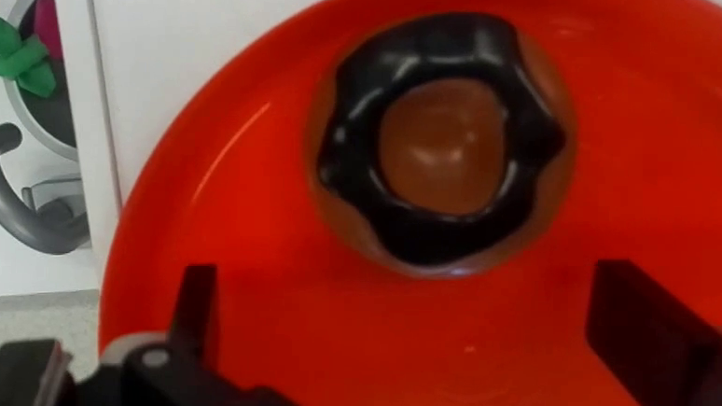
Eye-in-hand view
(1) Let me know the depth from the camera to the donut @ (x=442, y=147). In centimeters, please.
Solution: 14.8 centimeters
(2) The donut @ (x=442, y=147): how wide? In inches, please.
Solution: 2.3 inches
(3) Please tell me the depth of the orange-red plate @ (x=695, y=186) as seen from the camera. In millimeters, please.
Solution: 163 millimeters
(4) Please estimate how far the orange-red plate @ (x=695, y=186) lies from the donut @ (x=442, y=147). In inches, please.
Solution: 2.6 inches
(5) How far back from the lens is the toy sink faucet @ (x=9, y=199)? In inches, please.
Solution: 16.9 inches
